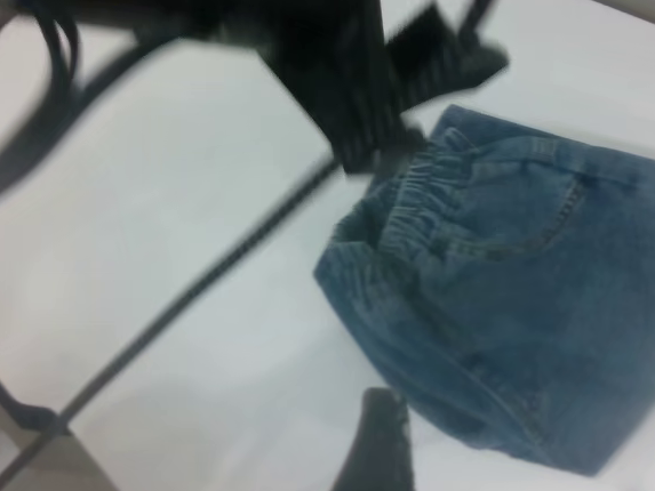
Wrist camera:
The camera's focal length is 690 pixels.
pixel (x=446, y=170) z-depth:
534 millimetres
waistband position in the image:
(x=425, y=192)
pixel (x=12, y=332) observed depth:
723 millimetres
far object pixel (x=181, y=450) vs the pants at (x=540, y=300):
pixel (x=181, y=450)
